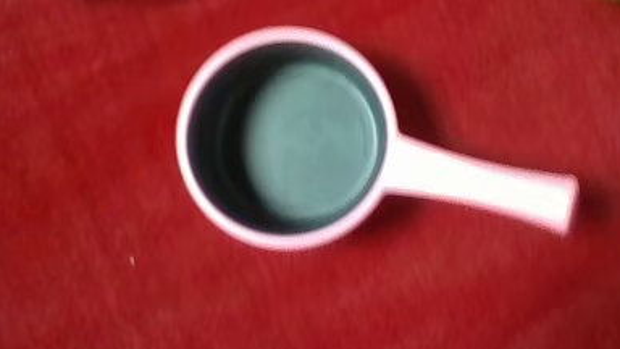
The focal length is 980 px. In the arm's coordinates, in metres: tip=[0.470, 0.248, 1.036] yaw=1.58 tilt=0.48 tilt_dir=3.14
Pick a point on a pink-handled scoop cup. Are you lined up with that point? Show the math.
Pink-handled scoop cup: at (291, 144)
Spot straight below the gripper: (346, 211)
Offset right in the picture: about -0.024 m
Offset up in the picture: about 0.027 m
Picture right, in the arm's axes = (cos(yaw), sin(yaw)) = (cos(1.58), sin(1.58)) = (-0.009, 1.000)
Picture up, in the arm's axes = (-sin(yaw), cos(yaw)) = (-1.000, -0.009)
Move = offset right * picture right + offset up * picture up = -0.024 * (-0.009, 1.000) + 0.027 * (-1.000, -0.009) = (-0.027, -0.024) m
New position = tip + move = (0.470, 0.248) + (-0.027, -0.024) = (0.443, 0.224) m
Length of the move = sqrt((-0.027)^2 + (-0.024)^2) = 0.036 m
Lined up (within 0.02 m)? 0.036 >= 0.02, so no
